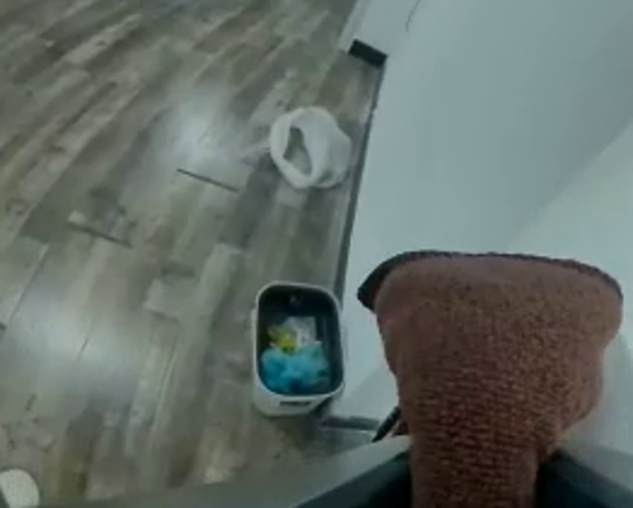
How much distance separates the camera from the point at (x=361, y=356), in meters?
0.658
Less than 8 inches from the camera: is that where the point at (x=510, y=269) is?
Yes.
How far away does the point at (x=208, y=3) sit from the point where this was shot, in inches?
72.6
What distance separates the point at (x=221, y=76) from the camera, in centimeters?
151.0
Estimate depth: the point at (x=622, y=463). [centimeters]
5.6
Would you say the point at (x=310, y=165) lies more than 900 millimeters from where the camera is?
Yes.
